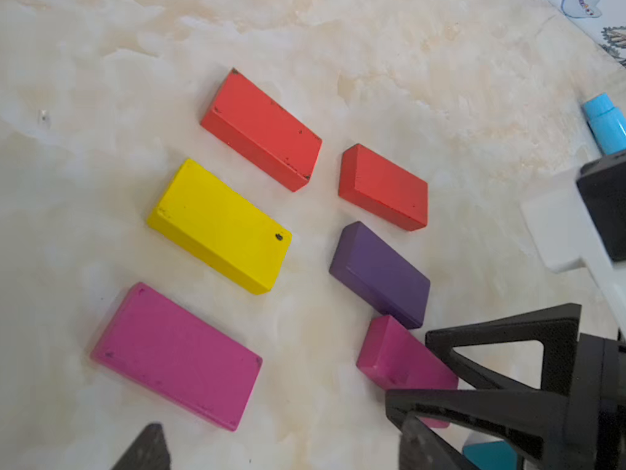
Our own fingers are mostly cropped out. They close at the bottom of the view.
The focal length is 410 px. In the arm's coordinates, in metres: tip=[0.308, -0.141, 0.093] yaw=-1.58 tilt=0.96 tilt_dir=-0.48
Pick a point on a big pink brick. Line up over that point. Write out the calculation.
Big pink brick: at (177, 355)
Spot straight below the gripper: (169, 419)
Gap right in the picture ≈ -0.004 m
Gap up in the picture ≈ 0.022 m
Picture right, in the arm's axes = (cos(yaw), sin(yaw)) = (cos(-1.58), sin(-1.58)) = (-0.009, -1.000)
Picture up, in the arm's axes = (-sin(yaw), cos(yaw)) = (1.000, -0.009)
Move = gap right × picture right + gap up × picture up = -0.004 × (-0.009, -1.000) + 0.022 × (1.000, -0.009) = (0.022, 0.004) m
New position = tip + move = (0.308, -0.141) + (0.022, 0.004) = (0.330, -0.137) m
Distance to move = √(0.022² + 0.004²) = 0.022 m
Already lined up (within 0.02 m)? 0.022 ≥ 0.02, so no
